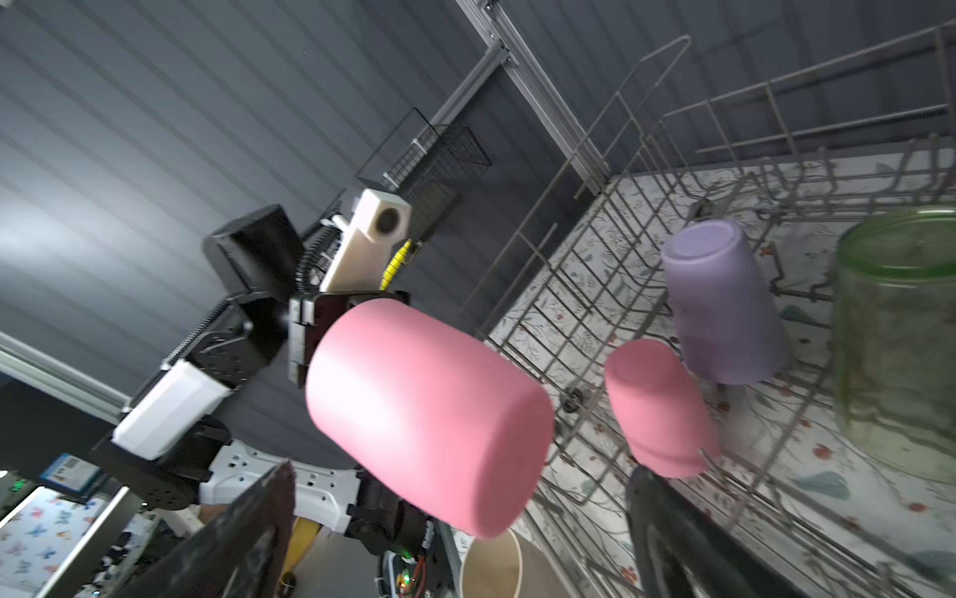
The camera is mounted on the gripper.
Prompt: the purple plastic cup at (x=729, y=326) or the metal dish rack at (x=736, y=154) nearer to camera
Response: purple plastic cup

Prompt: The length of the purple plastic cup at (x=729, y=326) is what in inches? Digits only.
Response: 6

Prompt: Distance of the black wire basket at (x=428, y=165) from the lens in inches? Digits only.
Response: 28

